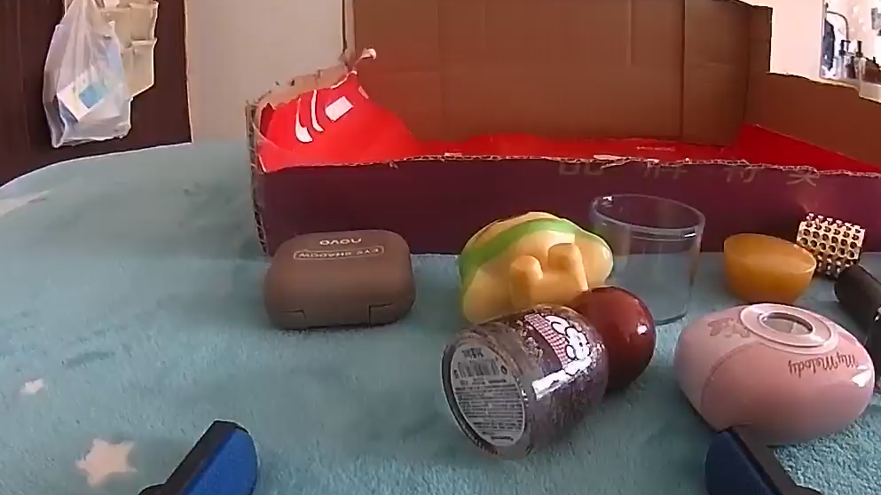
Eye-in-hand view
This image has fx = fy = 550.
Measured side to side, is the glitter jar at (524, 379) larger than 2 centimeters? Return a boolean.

true

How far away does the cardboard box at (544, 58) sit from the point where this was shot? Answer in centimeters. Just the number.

42.7

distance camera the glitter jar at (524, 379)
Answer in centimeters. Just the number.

10.3

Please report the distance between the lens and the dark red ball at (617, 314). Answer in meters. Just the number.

0.130

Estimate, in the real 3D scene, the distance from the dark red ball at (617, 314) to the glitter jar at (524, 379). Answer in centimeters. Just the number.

3.8

